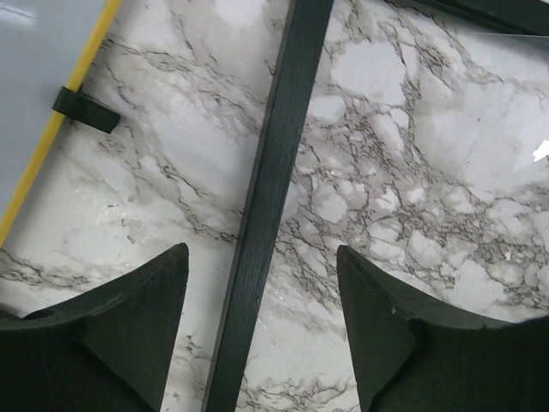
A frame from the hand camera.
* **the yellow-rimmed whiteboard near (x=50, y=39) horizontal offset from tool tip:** Left by 10.2 cm
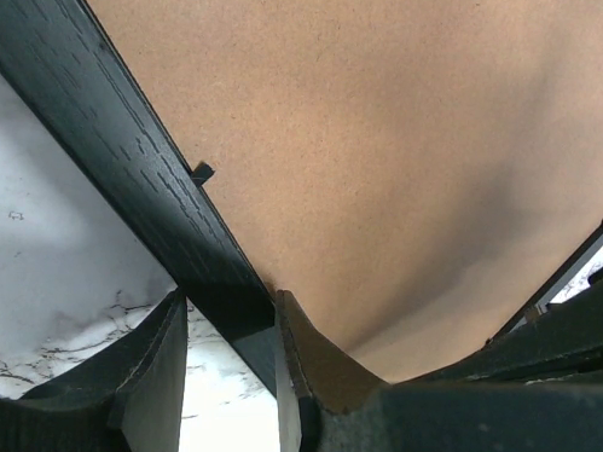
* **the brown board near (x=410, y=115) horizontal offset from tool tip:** Right by 5.7 cm
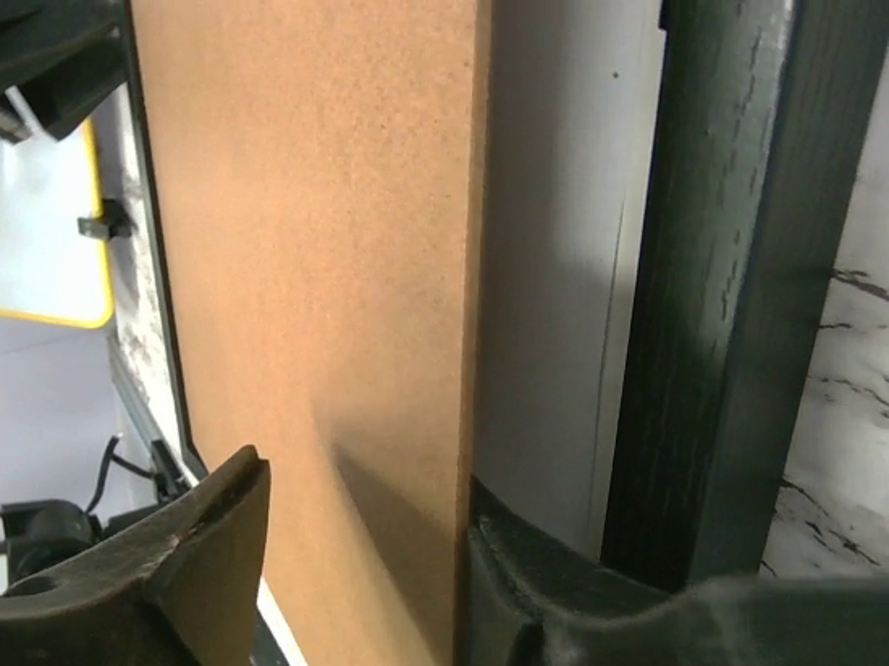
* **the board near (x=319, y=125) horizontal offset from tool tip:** Left by 0.6 cm
